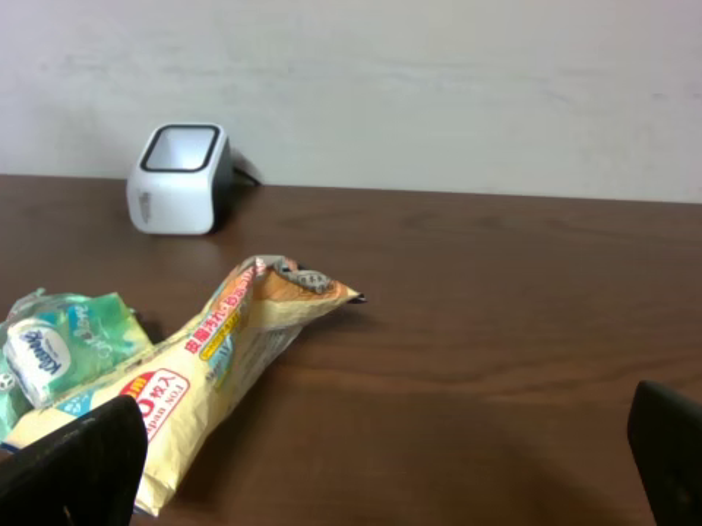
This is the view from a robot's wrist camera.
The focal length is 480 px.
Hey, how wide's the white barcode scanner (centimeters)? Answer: 10.1 cm
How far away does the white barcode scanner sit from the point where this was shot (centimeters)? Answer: 47.4 cm
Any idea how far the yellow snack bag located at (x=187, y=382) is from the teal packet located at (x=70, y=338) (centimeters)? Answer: 11.0 cm
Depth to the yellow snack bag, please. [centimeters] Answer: 23.3 cm
